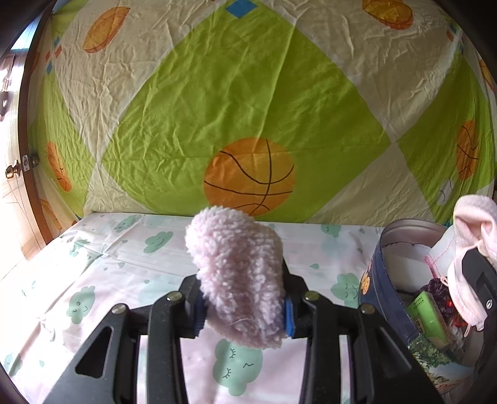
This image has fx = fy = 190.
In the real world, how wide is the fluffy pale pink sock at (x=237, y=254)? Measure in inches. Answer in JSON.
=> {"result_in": 1.6}
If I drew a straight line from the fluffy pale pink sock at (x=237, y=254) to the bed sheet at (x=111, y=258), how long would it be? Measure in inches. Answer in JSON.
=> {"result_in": 10.8}
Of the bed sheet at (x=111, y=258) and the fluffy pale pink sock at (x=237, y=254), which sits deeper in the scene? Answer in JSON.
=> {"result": "bed sheet"}
